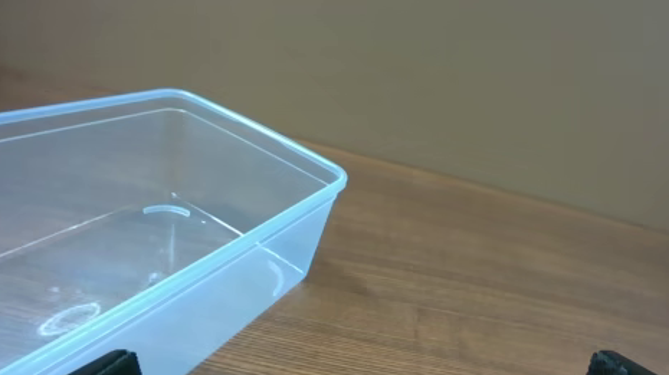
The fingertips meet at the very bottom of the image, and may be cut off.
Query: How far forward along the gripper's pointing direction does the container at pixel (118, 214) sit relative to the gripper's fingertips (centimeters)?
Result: 27.5 cm
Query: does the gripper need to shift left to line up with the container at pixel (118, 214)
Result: yes
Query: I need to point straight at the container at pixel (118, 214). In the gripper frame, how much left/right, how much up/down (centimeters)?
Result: left: 20.7 cm, then down: 10.3 cm
